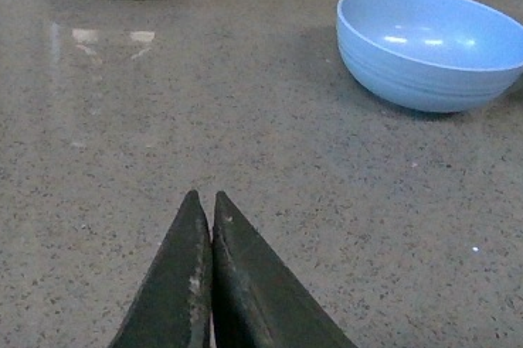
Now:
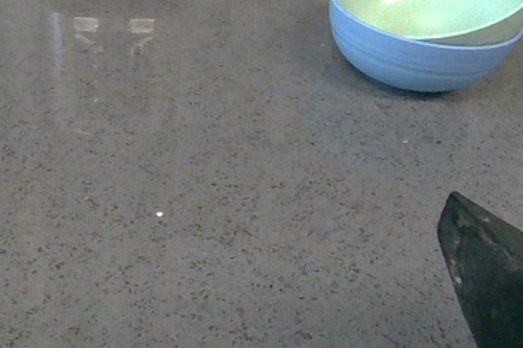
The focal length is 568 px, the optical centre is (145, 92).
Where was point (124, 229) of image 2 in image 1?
[122, 261]
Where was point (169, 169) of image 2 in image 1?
[170, 194]
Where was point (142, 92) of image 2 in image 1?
[142, 110]
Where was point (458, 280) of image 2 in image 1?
on the gripper
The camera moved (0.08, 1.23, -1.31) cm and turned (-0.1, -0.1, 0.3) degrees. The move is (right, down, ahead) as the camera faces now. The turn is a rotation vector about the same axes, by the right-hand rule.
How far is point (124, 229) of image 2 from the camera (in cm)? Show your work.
Same point in image 1: (122, 261)
Lens distortion: small
Without the rotation = (122, 261) rotated by (0.1, 0.1, -0.3) degrees = (124, 260)
Shift in y = 260 - 229 = 31 px
Pixels from centre = 260 - 92 = 168 px
Depth = (focal length * move down - pixels from centre * move ahead) / shift = (568 * 1.23 - 168 * (-1.31)) / 31 = (698.64 - (-220.08)) / 31 = 918.72 / 31 = 29.6 cm
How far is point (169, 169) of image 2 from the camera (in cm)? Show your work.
Same point in image 1: (170, 194)
Lens distortion: small
Without the rotation = (170, 194) rotated by (0.1, 0.1, -0.3) degrees = (172, 193)
Shift in y = 193 - 169 = 24 px
Pixels from centre = 193 - 92 = 101 px
Depth = (focal length * move down - pixels from centre * move ahead) / shift = (568 * 1.23 - 101 * (-1.31)) / 24 = (698.64 - (-132.31)) / 24 = 830.95 / 24 = 34.6 cm
